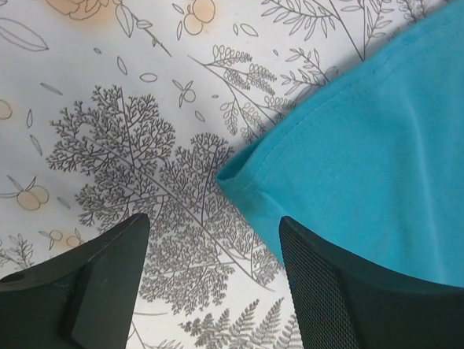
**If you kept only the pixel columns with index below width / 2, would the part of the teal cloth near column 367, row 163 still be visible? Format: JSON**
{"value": "no"}

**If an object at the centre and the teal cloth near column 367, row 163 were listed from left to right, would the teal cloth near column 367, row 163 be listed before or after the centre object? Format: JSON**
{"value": "after"}

